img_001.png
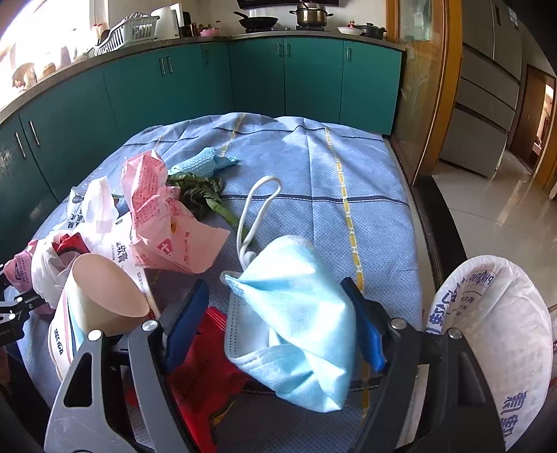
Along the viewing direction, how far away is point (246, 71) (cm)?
129.1 cm
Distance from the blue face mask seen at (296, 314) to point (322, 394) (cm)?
3.6 cm
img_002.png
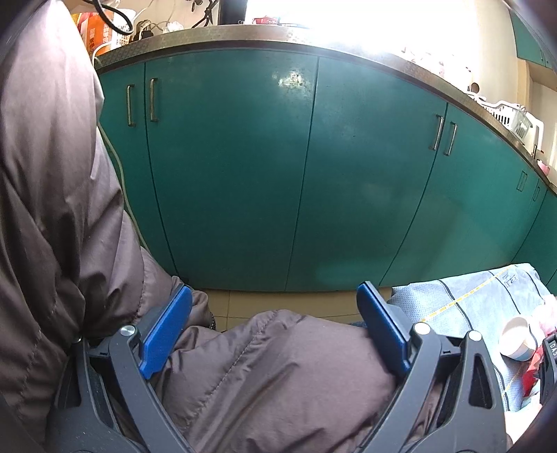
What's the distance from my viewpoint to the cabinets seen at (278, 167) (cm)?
45.8 cm
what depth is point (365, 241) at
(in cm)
60.1 cm
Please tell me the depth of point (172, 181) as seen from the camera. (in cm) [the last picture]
45.9 cm
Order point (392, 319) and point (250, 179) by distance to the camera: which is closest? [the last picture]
point (392, 319)
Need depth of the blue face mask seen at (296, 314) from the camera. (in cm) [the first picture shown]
7.9 cm
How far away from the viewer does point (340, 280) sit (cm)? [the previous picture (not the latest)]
14.3 cm
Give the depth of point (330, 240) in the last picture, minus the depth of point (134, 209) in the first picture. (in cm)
49.5 cm
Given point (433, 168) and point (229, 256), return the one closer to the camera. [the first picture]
point (229, 256)
